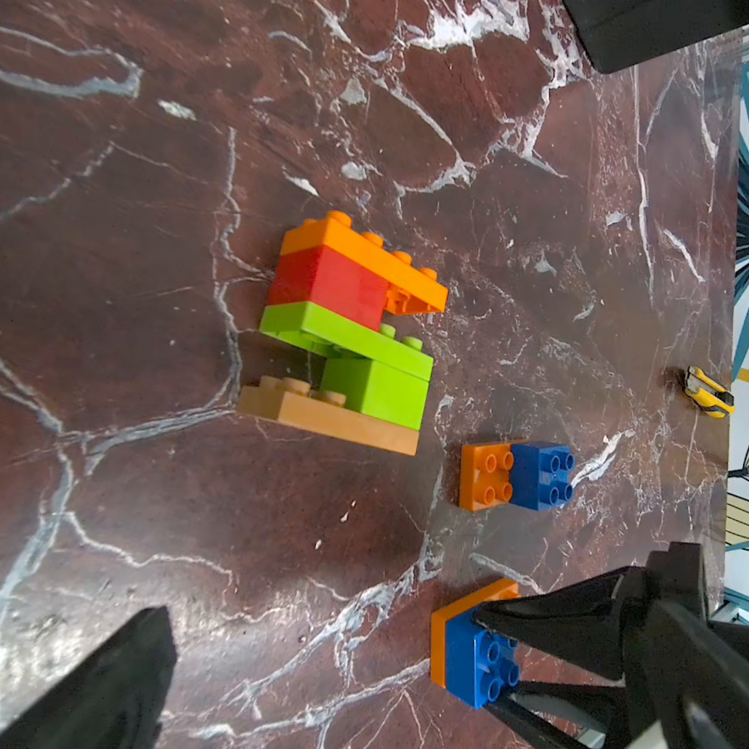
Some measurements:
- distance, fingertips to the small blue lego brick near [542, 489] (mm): 188
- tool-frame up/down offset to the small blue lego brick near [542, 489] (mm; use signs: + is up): -96
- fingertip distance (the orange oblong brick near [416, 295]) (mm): 125
